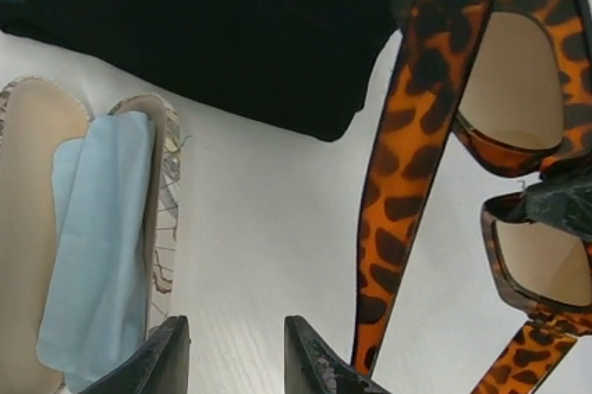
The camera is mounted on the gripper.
L/R offset to the black cloth at column 263, row 22 from the tips? In centimetres, please.
1.6 to the right

Relative to the TCP, is the blue cloth at column 96, row 306 off to the right? Reply YES or NO.
NO

How deep is the blue cloth at column 96, row 306 relative to the fingertips, in the gripper's pointing direction? In centimetres, please. Leave out the unit.
7.5

What depth would a depth sensor at the camera report for the black cloth at column 263, row 22? In centimetres, please. Leave out the unit.
30.4

